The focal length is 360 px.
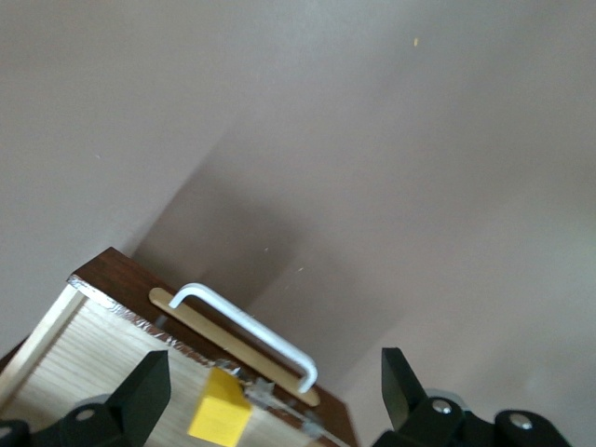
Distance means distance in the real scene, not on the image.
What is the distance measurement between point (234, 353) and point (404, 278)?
0.267m

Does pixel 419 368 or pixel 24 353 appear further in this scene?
pixel 419 368

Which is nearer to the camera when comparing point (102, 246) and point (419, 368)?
point (102, 246)

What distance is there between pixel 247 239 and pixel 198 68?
21.4 centimetres

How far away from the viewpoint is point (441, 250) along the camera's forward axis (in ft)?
1.621

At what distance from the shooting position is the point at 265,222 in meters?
0.469

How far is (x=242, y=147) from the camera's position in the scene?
44.1 cm

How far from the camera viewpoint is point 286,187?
45.8 cm

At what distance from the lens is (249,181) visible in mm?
453

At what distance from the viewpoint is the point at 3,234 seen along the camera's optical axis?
45.3 centimetres

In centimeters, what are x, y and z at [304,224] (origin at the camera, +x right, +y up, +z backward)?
(0.5, 0.0, -47.3)

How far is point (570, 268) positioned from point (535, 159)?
175mm

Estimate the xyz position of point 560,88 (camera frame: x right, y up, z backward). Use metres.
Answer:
(0.321, 0.168, -0.441)

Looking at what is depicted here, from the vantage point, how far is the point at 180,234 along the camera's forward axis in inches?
18.39

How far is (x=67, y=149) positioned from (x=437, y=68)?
17.88 inches

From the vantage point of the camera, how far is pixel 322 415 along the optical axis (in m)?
0.364

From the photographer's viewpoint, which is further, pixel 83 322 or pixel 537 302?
pixel 537 302

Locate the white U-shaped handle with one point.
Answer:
(250, 330)
